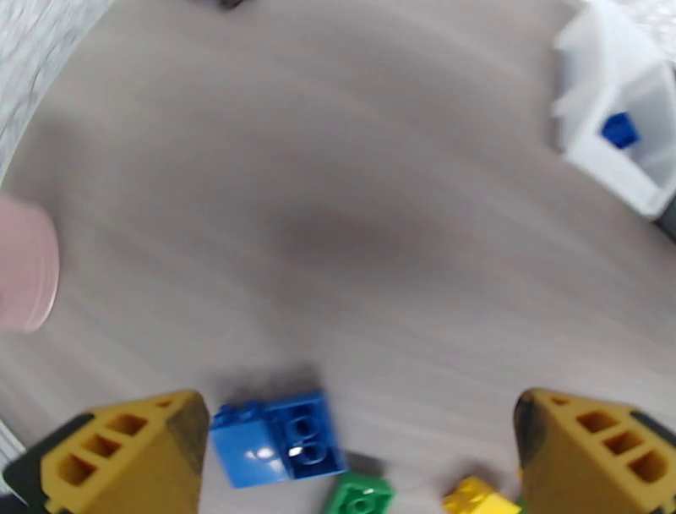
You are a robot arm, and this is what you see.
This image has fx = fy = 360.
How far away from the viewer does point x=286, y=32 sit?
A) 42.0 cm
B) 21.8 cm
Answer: B
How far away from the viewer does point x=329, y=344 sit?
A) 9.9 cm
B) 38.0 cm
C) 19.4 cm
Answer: C
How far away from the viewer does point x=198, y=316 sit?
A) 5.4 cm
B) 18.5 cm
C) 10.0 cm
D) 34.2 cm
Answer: B
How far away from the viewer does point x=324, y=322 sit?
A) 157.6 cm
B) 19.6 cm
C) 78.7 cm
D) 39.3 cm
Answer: B
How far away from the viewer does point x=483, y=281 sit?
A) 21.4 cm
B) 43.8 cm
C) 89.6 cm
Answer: A
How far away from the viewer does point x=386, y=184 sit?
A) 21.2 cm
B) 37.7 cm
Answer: A
